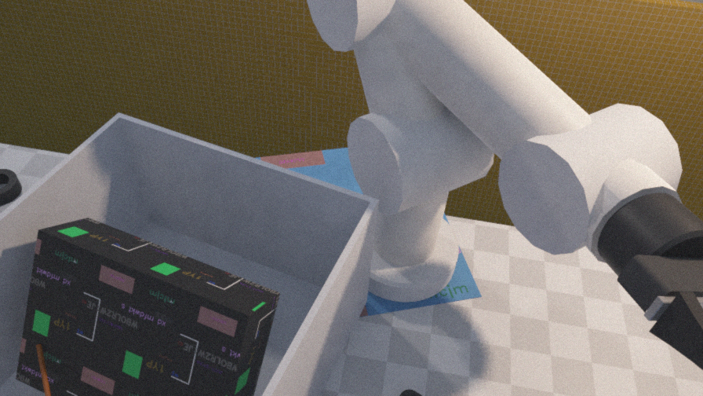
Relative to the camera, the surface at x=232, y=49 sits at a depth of one hundred nine centimetres.
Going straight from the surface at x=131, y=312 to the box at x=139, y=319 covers one centimetre.
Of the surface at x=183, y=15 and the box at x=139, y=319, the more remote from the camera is the surface at x=183, y=15.
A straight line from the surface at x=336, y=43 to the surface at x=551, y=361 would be forty-one centimetres long.
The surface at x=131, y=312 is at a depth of fifty centimetres.
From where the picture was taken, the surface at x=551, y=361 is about sixty-four centimetres away.
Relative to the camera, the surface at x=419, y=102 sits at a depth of fifty-five centimetres.
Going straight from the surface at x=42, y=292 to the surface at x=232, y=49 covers sixty-seven centimetres.
